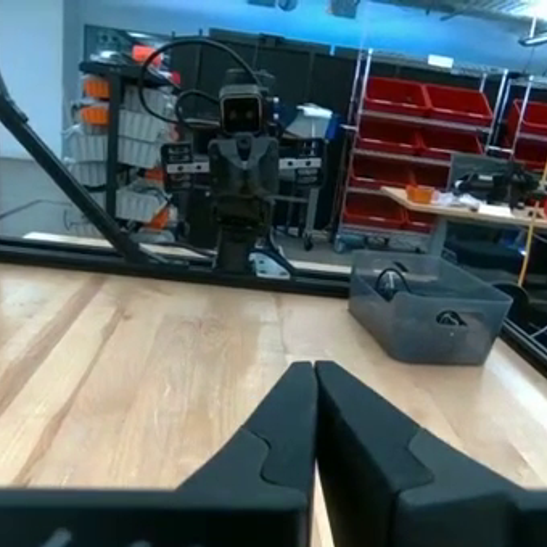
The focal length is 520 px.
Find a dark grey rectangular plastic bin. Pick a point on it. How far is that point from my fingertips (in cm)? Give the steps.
Where the fingertips would meet: at (309, 380), depth ≈ 10.9 cm
Dark grey rectangular plastic bin: at (435, 327), depth ≈ 56.0 cm
Ahead = object depth - fingertip depth = 56.0 - 10.9 = 45.1 cm
Right of the fingertips ≈ 17.9 cm
Down from the fingertips ≈ 2.0 cm
Total distance = √(ahead² + right² + down²) = √(45.1² + 17.9² + 2.0²) = 48.6 cm
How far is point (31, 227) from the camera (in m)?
3.65
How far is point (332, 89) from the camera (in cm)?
400.1
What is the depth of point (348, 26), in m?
4.19
